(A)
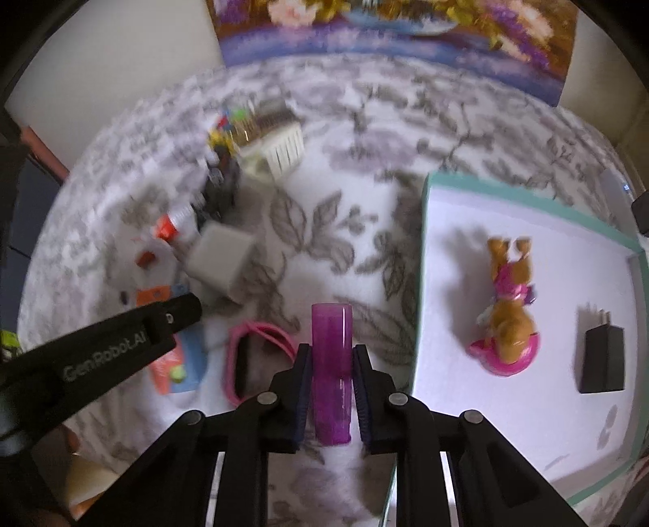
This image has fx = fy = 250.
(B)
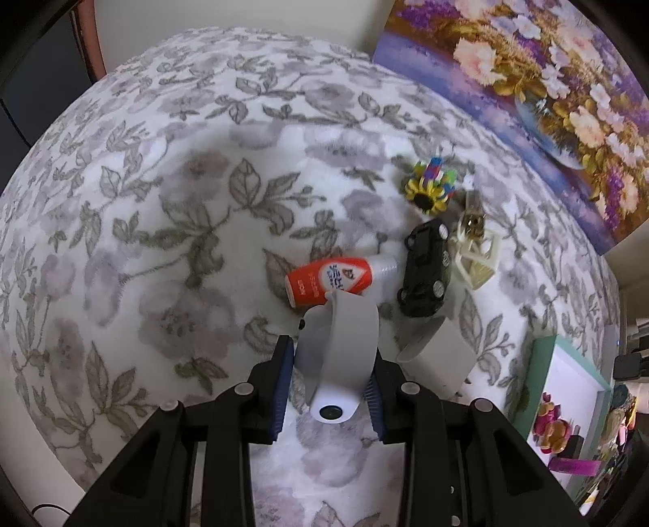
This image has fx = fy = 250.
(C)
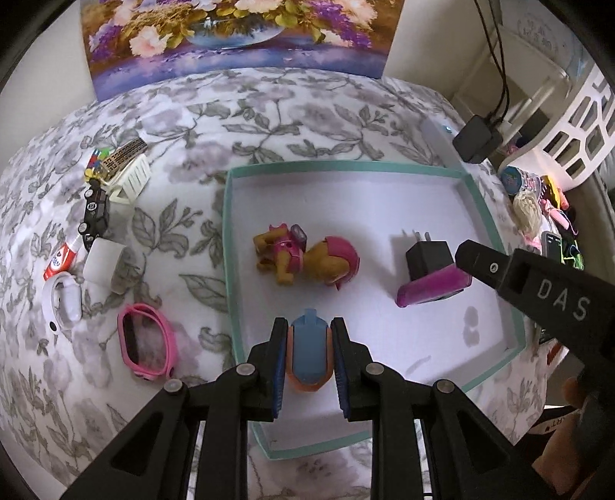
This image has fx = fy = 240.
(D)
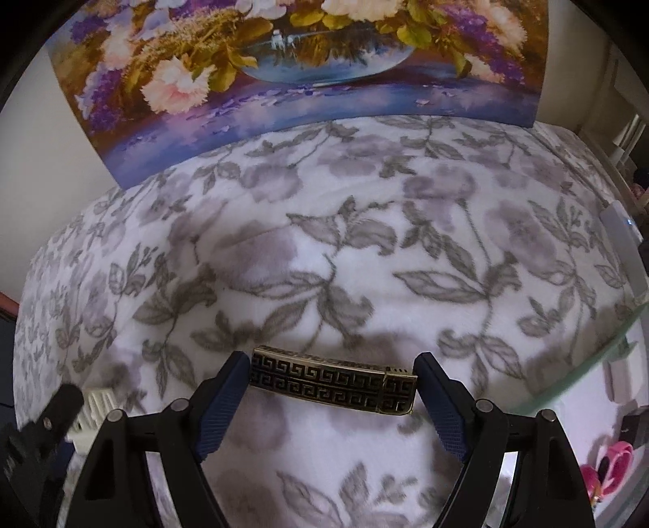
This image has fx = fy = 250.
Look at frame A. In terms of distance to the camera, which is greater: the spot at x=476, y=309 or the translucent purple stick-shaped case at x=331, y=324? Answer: spot at x=476, y=309
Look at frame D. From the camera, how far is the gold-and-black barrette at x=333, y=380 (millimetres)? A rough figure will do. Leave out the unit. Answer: 105
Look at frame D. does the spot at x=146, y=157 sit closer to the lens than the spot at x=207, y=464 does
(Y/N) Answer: N
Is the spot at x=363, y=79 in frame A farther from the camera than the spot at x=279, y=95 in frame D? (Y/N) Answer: Y
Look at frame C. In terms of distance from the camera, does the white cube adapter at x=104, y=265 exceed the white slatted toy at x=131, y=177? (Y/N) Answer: N
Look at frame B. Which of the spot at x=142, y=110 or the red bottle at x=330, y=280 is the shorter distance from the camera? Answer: red bottle at x=330, y=280
